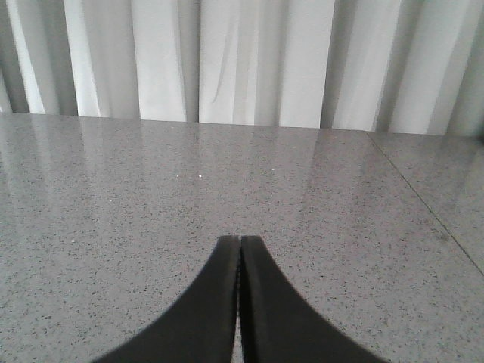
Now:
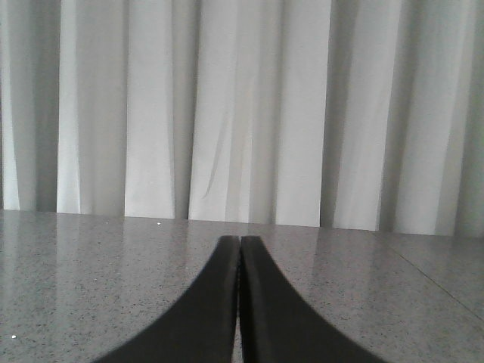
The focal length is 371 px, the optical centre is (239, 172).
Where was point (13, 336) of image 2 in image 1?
[73, 241]
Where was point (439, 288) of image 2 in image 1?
[413, 192]
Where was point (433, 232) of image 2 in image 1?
[425, 131]
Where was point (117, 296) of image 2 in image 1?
[146, 204]
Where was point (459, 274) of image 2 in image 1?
[435, 177]
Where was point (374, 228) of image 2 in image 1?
[371, 127]
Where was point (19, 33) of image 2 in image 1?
out of view
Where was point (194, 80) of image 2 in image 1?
out of view
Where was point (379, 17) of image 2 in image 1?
out of view
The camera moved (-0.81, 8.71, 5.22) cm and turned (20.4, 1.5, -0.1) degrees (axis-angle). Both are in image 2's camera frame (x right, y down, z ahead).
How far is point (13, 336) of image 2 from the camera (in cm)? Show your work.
Match in image 1: (73, 241)
Lens distortion: small
Without the rotation = (73, 241) rotated by (-20.4, -1.5, 0.1) degrees = (35, 396)
Shift in y = 396 − 336 = 60 px
Pixels from centre = 396 − 172 = 224 px
Depth = (focal length × move down − pixels from centre × move ahead) ÷ shift = (371 × 8.71 − 224 × 5.22) ÷ 60 = (3231.41 − 1169.28) ÷ 60 = 2062.13 ÷ 60 = 34.4 cm
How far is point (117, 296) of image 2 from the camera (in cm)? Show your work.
Match in image 1: (146, 204)
Lens distortion: small
Without the rotation = (146, 204) rotated by (-20.4, -1.5, 0.1) degrees = (125, 348)
Shift in y = 348 − 296 = 52 px
Pixels from centre = 348 − 172 = 176 px
Depth = (focal length × move down − pixels from centre × move ahead) ÷ shift = (371 × 8.71 − 176 × 5.22) ÷ 52 = (3231.41 − 918.72) ÷ 52 = 2312.69 ÷ 52 = 44.5 cm
